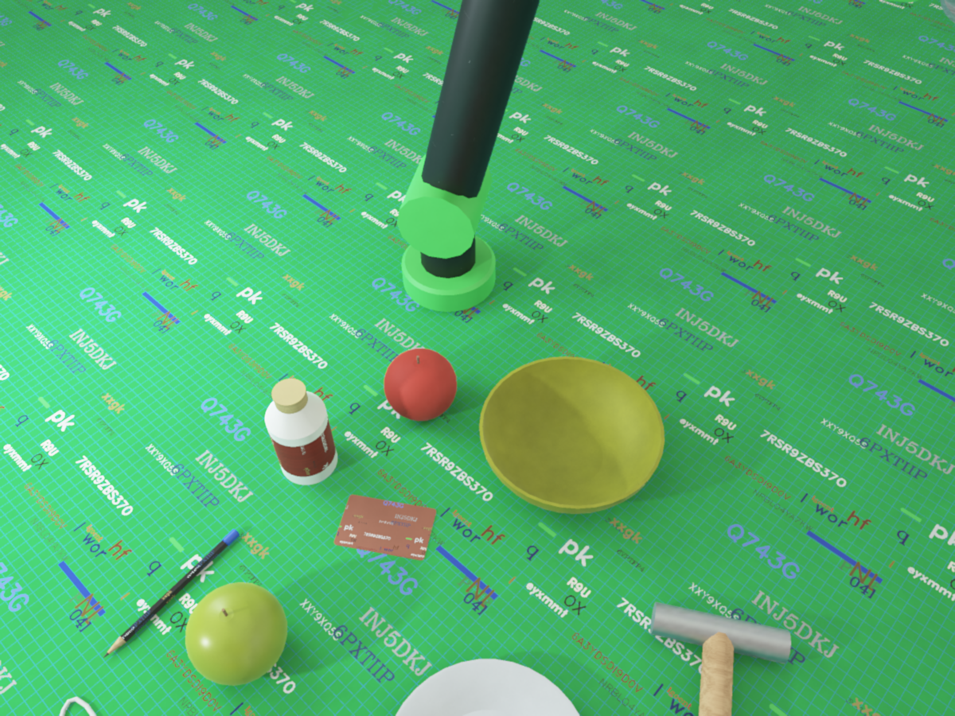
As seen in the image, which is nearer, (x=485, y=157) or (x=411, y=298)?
(x=485, y=157)

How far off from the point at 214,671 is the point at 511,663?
23.4 cm

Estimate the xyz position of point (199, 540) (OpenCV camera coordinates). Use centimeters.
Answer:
(-25.9, 17.0, 76.2)

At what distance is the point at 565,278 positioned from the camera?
0.980 m

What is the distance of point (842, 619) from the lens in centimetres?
71.0

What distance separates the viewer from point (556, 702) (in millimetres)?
651

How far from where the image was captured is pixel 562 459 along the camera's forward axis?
81.2cm

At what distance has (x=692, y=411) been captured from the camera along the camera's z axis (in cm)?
85.3

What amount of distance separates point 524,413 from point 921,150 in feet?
2.385

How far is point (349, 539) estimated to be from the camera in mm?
761

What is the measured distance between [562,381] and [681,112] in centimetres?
56.2

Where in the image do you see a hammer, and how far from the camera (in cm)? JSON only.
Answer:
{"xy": [719, 648], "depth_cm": 66.9}

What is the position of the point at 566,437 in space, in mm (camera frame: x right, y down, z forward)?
(90, 80, 829)

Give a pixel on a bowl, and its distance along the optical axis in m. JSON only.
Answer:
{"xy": [571, 434], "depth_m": 0.831}

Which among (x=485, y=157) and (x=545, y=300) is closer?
(x=485, y=157)

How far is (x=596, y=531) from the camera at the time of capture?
2.511 feet

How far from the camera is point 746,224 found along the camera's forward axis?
1040mm

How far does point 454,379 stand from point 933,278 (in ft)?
1.965

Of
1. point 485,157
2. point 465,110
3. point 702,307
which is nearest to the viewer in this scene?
point 465,110
